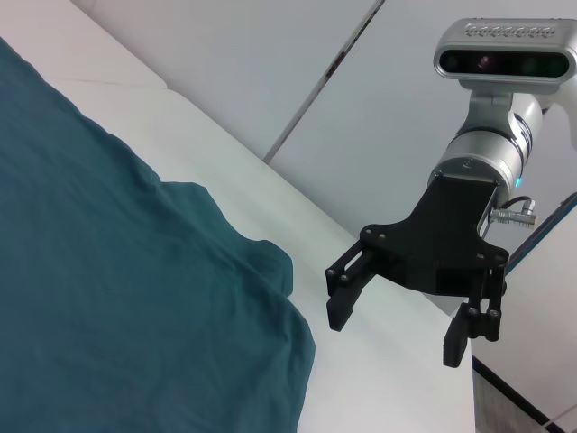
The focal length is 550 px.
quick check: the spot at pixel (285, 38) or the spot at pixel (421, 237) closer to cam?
spot at pixel (421, 237)
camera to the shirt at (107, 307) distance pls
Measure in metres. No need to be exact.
0.36
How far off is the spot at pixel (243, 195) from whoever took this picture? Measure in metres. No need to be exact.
0.68
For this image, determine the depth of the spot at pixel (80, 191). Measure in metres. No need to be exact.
0.45
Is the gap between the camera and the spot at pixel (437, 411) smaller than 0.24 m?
no
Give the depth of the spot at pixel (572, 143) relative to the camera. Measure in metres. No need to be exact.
0.73
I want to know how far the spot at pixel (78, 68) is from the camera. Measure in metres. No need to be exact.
0.69
